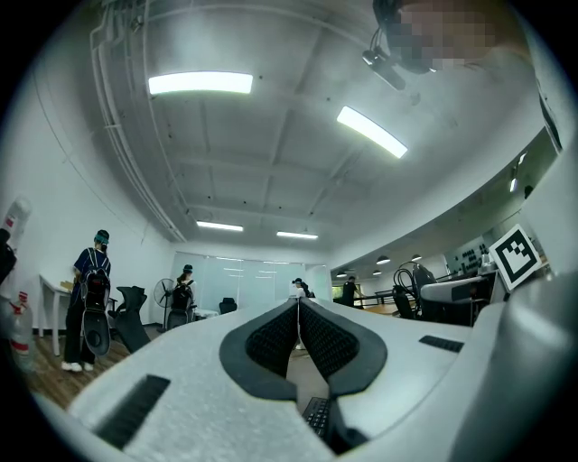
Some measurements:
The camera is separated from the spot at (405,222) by 2.59 m.
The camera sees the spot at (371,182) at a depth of 3.30 m.
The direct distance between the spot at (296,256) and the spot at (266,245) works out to 1.13 m.
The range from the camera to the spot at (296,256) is 4.85 m.
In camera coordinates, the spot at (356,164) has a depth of 2.82 m.
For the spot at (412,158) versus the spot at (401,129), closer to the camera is the spot at (401,129).
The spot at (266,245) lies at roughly 4.70 m from the camera.
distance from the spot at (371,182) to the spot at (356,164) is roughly 0.85 m
